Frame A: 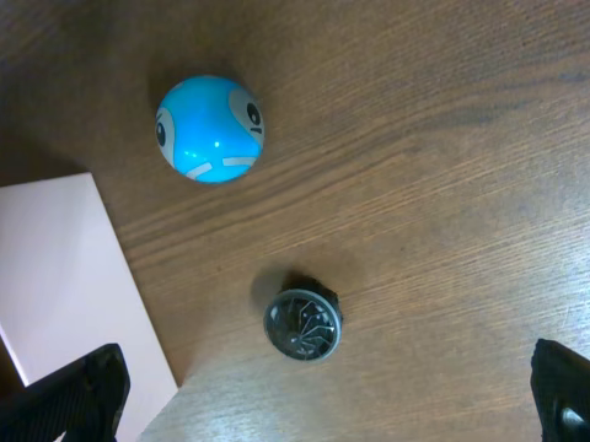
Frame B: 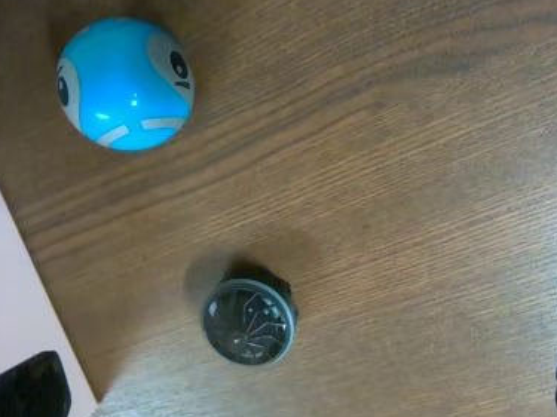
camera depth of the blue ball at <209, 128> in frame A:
8.3 in.
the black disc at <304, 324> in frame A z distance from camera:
10.2 in.
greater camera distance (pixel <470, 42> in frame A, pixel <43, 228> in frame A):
Pixel <43, 228> in frame A.
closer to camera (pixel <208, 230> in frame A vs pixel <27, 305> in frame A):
Pixel <27, 305> in frame A.
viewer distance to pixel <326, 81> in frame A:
9.5 in.
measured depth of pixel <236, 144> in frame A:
8.5 in.
